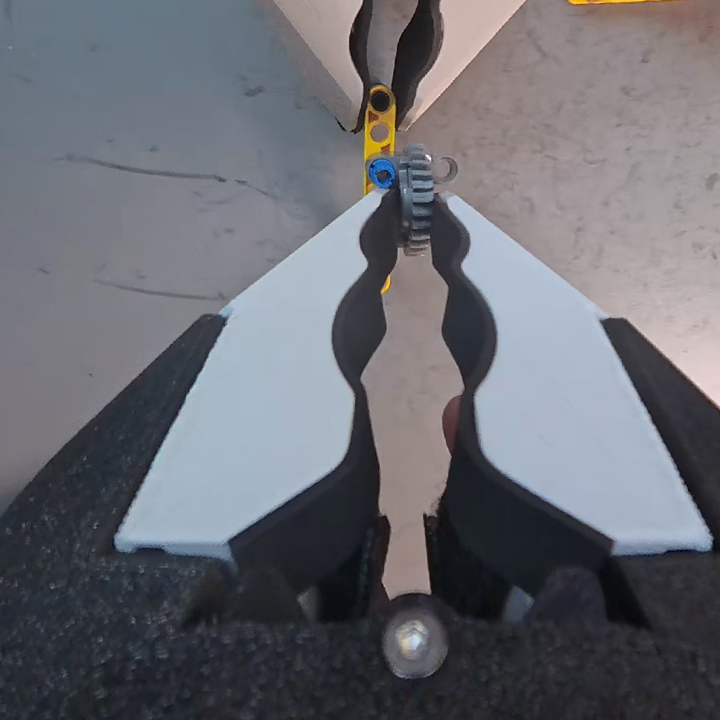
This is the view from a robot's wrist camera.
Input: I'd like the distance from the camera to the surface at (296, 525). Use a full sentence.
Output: In camera coordinates, the surface at (296, 525) has a depth of 7.1 cm.
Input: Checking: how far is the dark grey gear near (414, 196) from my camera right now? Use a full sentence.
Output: The dark grey gear near (414, 196) sits 13.6 cm from the camera.
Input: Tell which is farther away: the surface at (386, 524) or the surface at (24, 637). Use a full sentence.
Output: Between the surface at (386, 524) and the surface at (24, 637), the object deeper in the scene is the surface at (386, 524).
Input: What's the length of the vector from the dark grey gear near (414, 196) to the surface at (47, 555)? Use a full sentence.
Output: In the real scene, the dark grey gear near (414, 196) and the surface at (47, 555) are separated by 9.9 cm, point to point.
